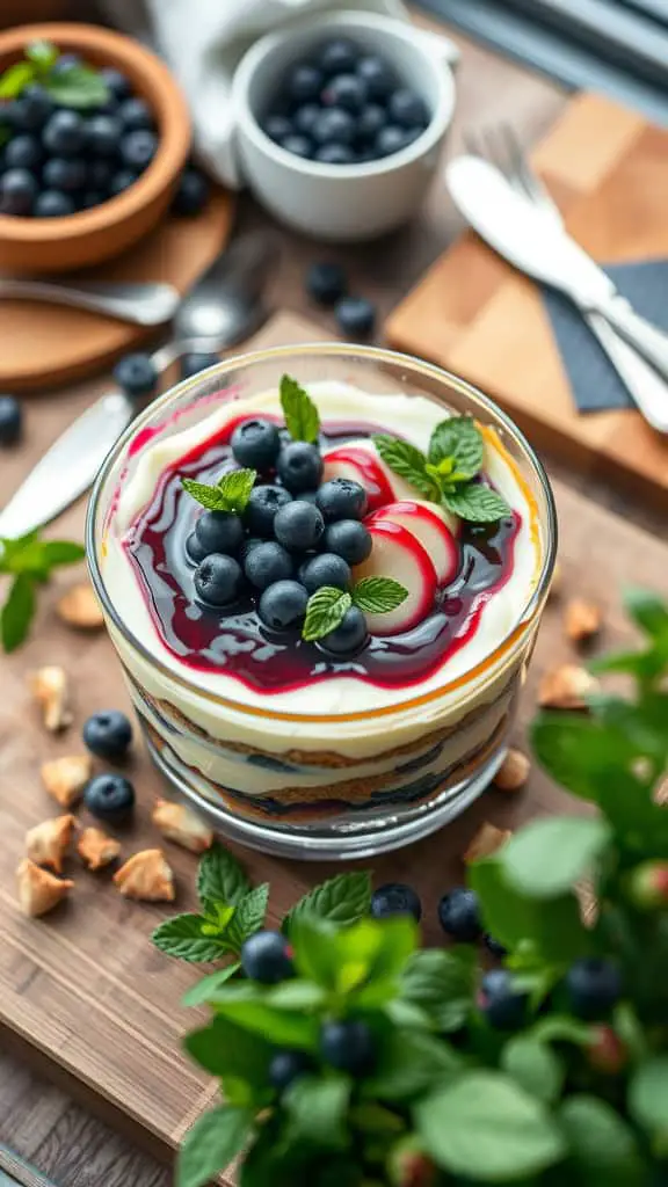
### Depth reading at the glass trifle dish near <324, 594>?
about 684 mm

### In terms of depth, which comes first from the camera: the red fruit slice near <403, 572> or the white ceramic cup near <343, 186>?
the red fruit slice

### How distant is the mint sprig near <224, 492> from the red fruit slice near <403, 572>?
about 65 mm

